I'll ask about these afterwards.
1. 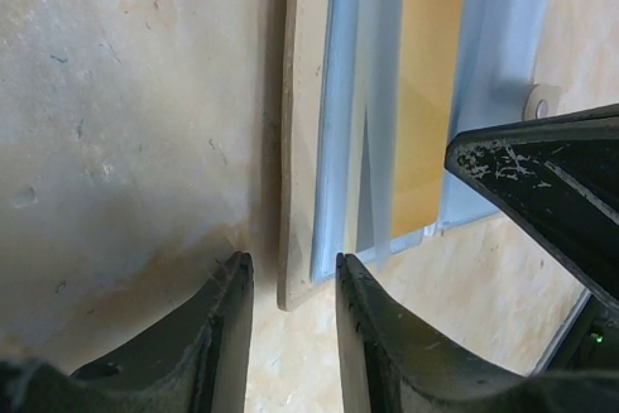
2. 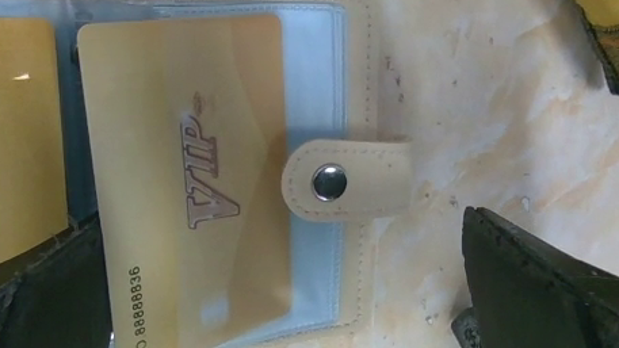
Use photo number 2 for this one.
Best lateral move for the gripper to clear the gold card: right.
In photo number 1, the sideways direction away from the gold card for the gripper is left.
